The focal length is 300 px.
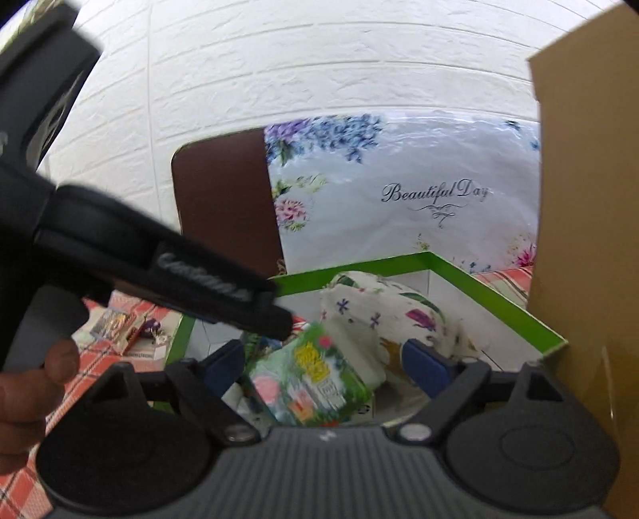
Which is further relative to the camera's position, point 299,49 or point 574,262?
point 299,49

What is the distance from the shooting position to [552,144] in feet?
0.540

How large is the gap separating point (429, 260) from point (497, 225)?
184 millimetres

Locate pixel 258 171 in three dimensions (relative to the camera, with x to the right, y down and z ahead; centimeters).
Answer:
(-10.0, -15.2, 40.8)

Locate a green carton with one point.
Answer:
(307, 379)

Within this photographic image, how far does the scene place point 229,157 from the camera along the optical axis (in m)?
0.405

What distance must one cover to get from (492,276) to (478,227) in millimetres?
80

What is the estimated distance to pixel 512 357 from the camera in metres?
0.212

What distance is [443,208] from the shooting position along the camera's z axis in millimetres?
416

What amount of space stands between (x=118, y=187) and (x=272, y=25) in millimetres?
392

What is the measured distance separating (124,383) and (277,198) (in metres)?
0.375

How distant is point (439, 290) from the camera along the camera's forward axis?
1.058ft

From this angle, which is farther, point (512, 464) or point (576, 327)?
point (576, 327)

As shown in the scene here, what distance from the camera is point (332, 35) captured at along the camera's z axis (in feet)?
1.139

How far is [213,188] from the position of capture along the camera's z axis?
422mm

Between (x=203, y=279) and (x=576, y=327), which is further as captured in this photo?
(x=576, y=327)

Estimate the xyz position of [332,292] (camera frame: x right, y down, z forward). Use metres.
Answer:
(0.004, 0.013, 0.235)

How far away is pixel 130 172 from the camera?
1.403 ft
